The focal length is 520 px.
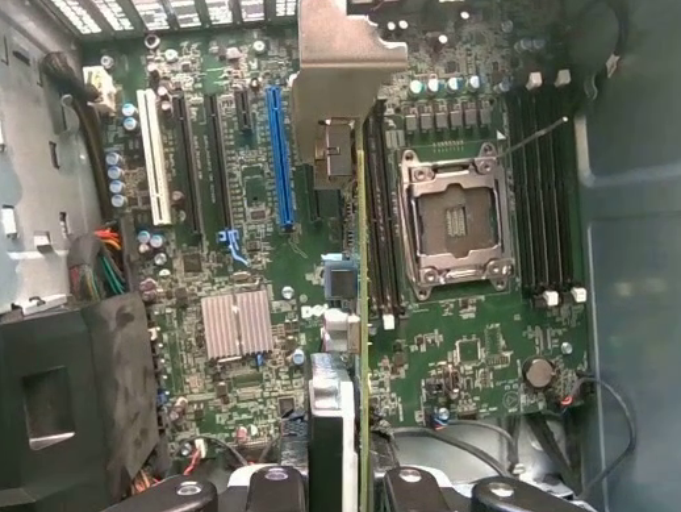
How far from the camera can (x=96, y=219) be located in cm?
32.4

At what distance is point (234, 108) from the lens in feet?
1.134

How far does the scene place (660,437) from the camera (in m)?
0.321

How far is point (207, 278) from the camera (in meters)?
0.346

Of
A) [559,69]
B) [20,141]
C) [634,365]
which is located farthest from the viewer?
[559,69]

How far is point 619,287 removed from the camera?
0.346 m

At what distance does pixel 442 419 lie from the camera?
35.9 cm

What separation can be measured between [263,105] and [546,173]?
201 millimetres

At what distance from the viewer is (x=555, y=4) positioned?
37.2 cm

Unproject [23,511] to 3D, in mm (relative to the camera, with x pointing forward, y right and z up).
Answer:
(201, -131, -106)

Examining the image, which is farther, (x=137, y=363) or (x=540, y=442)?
(x=540, y=442)

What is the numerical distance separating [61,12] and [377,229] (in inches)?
9.08

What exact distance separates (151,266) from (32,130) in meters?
0.116

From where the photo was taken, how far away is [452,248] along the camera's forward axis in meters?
0.364

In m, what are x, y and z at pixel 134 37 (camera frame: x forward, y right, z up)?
(0.336, -0.135, 0.143)

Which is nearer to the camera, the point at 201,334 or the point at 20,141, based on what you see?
the point at 20,141

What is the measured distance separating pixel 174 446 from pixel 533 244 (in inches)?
11.32
